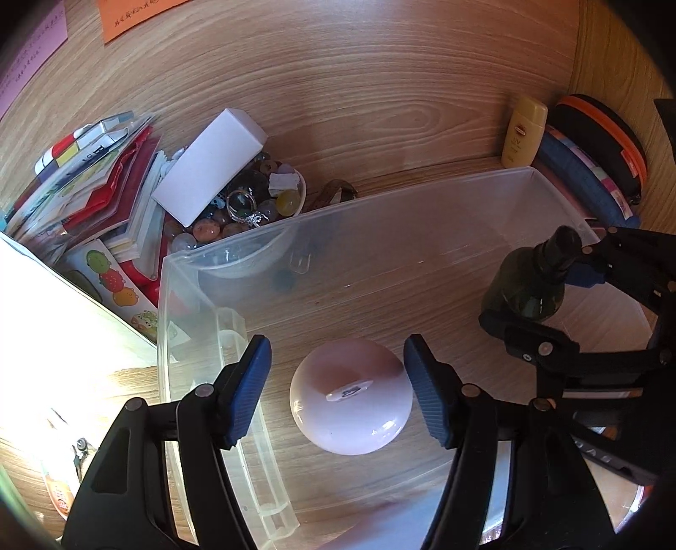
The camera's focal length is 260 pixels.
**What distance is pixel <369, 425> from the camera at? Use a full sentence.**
Pixel <369, 425> lies at roughly 3.4 inches from the camera.

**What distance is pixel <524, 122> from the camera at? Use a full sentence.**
Pixel <524, 122> lies at roughly 7.2 inches from the camera.

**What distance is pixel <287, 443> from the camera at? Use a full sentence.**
Pixel <287, 443> lies at roughly 4.8 inches from the camera.

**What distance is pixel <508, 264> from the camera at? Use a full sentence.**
Pixel <508, 264> lies at roughly 4.3 inches from the camera.

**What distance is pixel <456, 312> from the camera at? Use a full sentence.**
Pixel <456, 312> lies at roughly 6.2 inches from the camera.

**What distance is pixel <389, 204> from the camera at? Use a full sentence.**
Pixel <389, 204> lies at roughly 5.3 inches from the camera.

